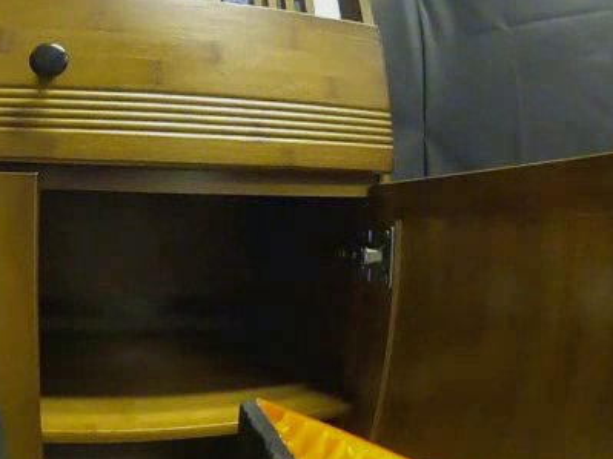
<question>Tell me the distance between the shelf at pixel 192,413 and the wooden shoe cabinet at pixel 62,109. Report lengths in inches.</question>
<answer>About 10.9 in</answer>
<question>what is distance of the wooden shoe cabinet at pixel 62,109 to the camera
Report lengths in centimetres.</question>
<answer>About 28.9 cm</answer>
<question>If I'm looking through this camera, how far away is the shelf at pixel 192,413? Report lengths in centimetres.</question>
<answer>About 35.5 cm</answer>
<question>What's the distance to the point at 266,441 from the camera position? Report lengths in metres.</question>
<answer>About 0.131 m</answer>
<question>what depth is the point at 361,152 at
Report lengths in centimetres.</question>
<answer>About 39.7 cm</answer>
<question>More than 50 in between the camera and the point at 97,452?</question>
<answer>No</answer>
